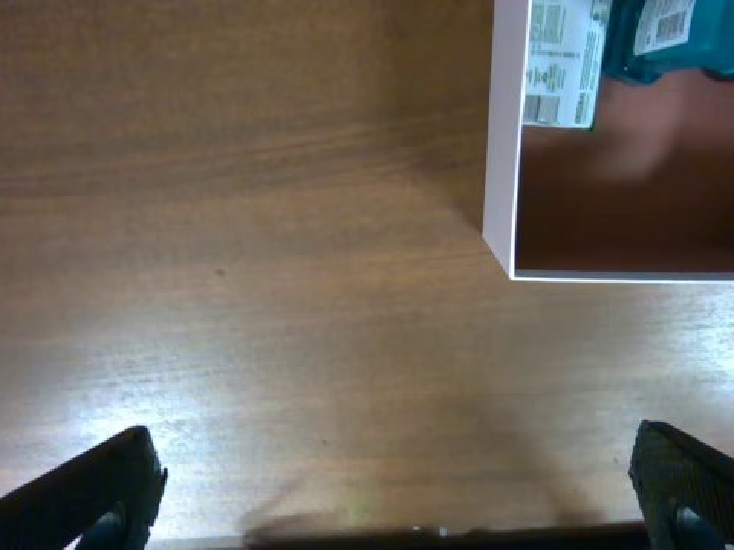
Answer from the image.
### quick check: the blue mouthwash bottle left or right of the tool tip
right

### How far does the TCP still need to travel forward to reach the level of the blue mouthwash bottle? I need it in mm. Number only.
139

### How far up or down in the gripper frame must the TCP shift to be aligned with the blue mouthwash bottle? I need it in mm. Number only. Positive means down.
-72

